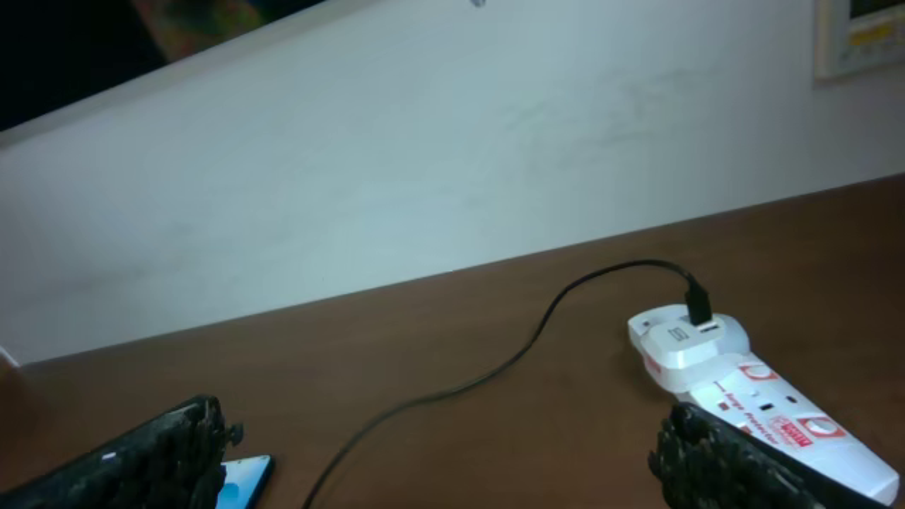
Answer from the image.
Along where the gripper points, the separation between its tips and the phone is 9 in.
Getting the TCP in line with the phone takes 7 in to the left and 11 in down.
